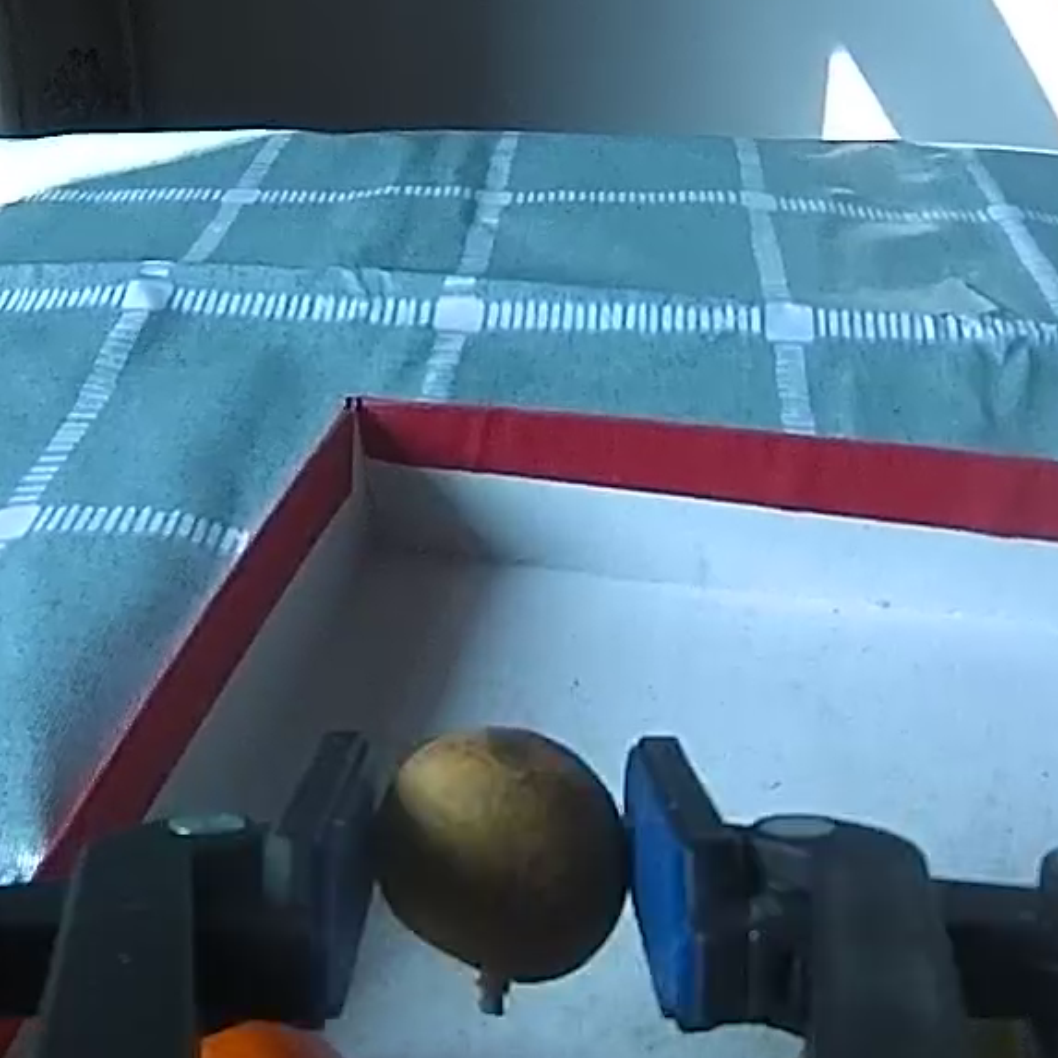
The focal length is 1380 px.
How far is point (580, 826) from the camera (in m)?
0.132
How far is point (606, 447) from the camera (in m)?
0.269
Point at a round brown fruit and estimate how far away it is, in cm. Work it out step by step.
Location: (503, 861)
Endpoints: (418, 936), (589, 768)
Span in the image = sqrt((589 - 418)^2 + (936 - 768)^2) = 240 px
Actual span: about 2.4 cm
Depth = focal length * actual span / span in the image = 1380 * 2.4 / 240 = 13.8 cm
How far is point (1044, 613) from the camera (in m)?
0.255
